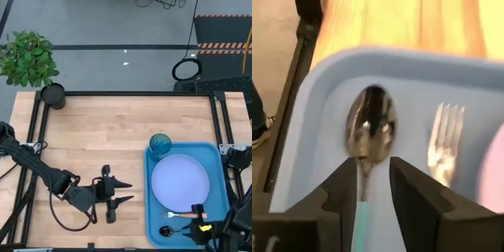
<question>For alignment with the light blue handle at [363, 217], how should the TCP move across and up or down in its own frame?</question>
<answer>0.0 inches to the left; 2.7 inches down</answer>
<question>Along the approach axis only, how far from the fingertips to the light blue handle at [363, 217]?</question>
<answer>Approx. 1.6 inches</answer>
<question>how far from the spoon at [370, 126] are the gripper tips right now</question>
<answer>Approx. 2.8 inches</answer>
